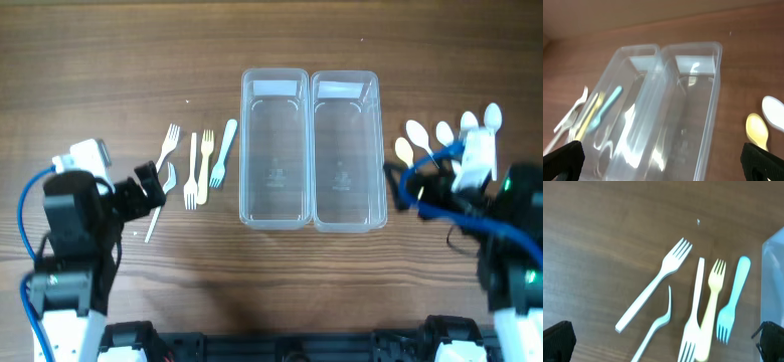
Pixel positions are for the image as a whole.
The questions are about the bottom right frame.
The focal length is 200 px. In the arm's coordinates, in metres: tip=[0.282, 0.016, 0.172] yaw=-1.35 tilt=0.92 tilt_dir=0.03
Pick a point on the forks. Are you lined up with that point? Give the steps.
Forks: at (712, 302)
Spot straight below the gripper: (634, 344)
Gap right in the image ≈ 0.115 m
Gap up in the image ≈ 0.062 m
Image right, in the arm's axes = (cos(yaw), sin(yaw)) = (cos(-1.35), sin(-1.35)) = (0.219, -0.976)
Image up, in the arm's axes = (-sin(yaw), cos(yaw)) = (0.976, 0.219)
Move = gap right × image right + gap up × image up = 0.115 × (0.219, -0.976) + 0.062 × (0.976, 0.219) = (0.086, -0.099) m
New position = tip + move = (0.282, 0.016) + (0.086, -0.099) = (0.368, -0.083) m
Length of the move = √(0.086² + (-0.099)²) = 0.131 m
Lined up (within 0.02 m)? 0.131 ≥ 0.02, so no
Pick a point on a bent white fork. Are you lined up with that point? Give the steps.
Bent white fork: at (655, 327)
Spot straight below the gripper: (634, 344)
Gap right in the image ≈ 0.028 m
Gap up in the image ≈ 0.023 m
Image right, in the arm's axes = (cos(yaw), sin(yaw)) = (cos(-1.35), sin(-1.35)) = (0.219, -0.976)
Image up, in the arm's axes = (-sin(yaw), cos(yaw)) = (0.976, 0.219)
Move = gap right × image right + gap up × image up = 0.028 × (0.219, -0.976) + 0.023 × (0.976, 0.219) = (0.029, -0.022) m
New position = tip + move = (0.282, 0.016) + (0.029, -0.022) = (0.311, -0.006) m
Length of the move = √(0.029² + (-0.022)²) = 0.036 m
Lined up (within 0.02 m)? 0.036 ≥ 0.02, so no
